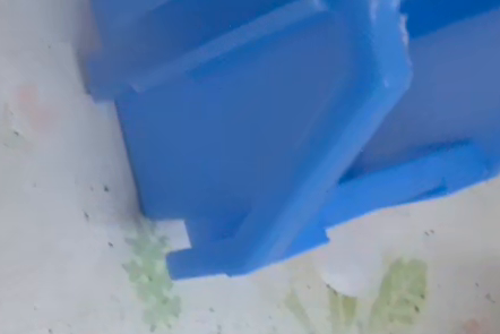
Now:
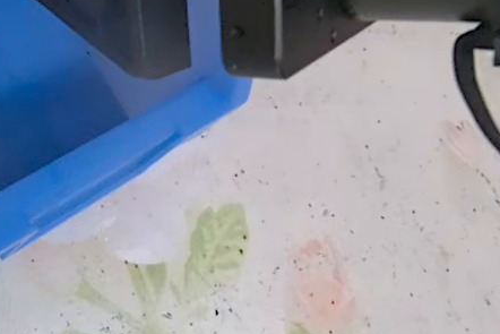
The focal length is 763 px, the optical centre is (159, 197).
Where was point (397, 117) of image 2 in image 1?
out of view
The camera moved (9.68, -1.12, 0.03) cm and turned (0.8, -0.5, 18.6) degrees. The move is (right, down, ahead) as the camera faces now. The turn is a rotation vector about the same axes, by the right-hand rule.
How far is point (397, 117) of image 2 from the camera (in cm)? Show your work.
Match in image 1: out of view, so can't triangulate
Depth: about 46.1 cm
